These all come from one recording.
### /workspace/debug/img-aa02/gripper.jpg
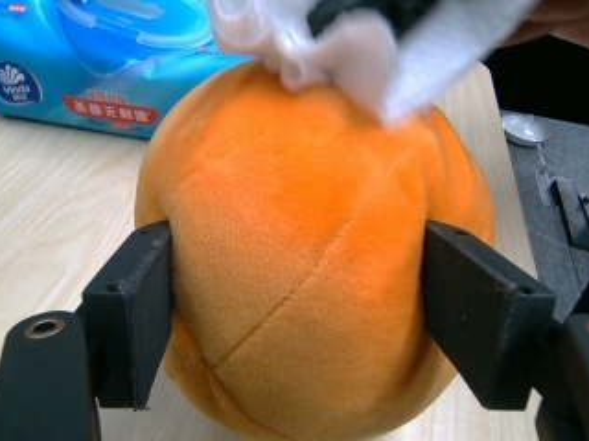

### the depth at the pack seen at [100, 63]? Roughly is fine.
roughly 22 centimeters

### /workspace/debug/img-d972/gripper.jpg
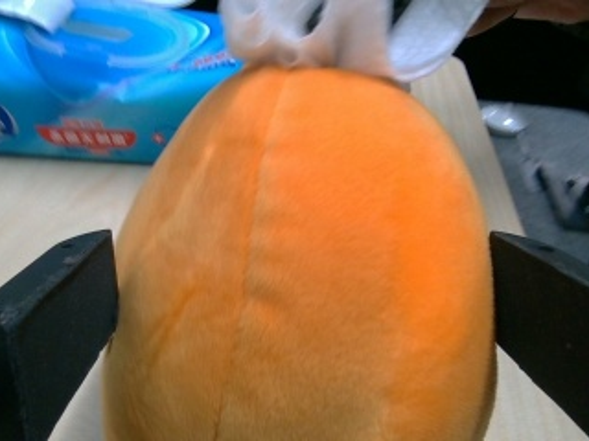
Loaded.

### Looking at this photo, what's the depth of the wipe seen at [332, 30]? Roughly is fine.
roughly 11 centimeters

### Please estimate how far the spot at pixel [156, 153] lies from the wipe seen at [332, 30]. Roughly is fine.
roughly 16 centimeters

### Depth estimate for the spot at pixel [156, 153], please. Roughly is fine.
roughly 24 centimeters

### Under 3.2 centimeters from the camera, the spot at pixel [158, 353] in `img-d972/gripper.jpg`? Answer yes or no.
no

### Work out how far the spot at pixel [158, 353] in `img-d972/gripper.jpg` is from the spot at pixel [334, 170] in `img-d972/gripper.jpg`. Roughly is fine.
roughly 5 centimeters

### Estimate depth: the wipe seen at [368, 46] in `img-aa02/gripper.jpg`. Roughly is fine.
roughly 9 centimeters

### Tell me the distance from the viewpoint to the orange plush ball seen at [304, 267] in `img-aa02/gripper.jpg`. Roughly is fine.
roughly 8 centimeters

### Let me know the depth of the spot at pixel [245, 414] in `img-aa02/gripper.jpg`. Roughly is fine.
roughly 8 centimeters

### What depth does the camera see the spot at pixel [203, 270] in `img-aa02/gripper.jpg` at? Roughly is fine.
roughly 8 centimeters

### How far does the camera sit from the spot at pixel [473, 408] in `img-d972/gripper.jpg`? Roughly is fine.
roughly 8 centimeters

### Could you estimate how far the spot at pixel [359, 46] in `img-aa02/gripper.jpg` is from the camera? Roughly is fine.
roughly 9 centimeters

